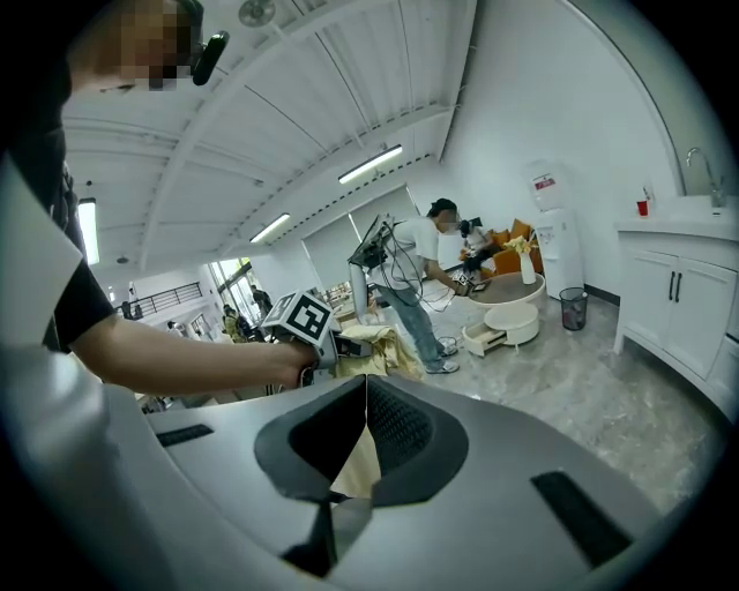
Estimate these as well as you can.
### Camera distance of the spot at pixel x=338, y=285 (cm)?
474.4

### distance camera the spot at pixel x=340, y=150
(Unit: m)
2.229

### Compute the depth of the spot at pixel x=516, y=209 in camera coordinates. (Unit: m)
1.798

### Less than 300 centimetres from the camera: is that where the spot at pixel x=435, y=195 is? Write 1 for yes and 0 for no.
0

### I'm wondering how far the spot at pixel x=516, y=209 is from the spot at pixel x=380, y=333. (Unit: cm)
271.3

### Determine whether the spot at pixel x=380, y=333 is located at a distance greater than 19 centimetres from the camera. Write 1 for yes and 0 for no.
1

